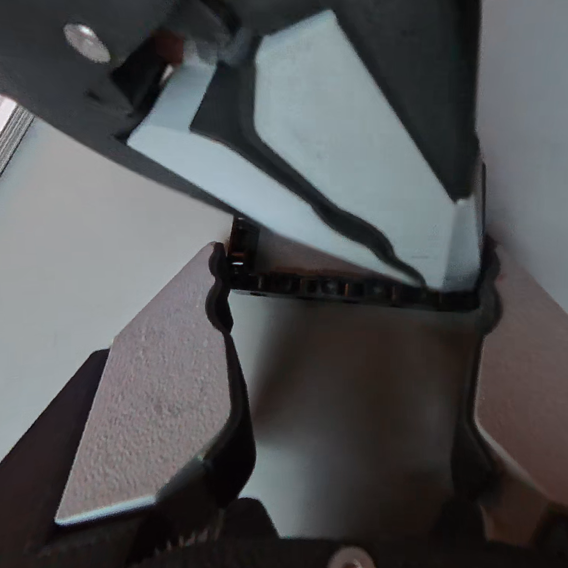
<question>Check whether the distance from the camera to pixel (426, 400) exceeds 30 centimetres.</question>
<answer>Nope.</answer>
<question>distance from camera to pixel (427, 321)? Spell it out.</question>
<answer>Fourteen centimetres.</answer>
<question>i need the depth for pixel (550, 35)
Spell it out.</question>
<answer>Fifteen centimetres.</answer>
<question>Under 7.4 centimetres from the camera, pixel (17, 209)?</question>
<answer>Nope.</answer>
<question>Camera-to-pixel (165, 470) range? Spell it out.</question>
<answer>Seven centimetres.</answer>
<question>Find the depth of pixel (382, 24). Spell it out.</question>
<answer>Five centimetres.</answer>
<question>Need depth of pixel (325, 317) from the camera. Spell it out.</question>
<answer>Fifteen centimetres.</answer>
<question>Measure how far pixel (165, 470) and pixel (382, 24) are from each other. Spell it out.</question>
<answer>Seven centimetres.</answer>
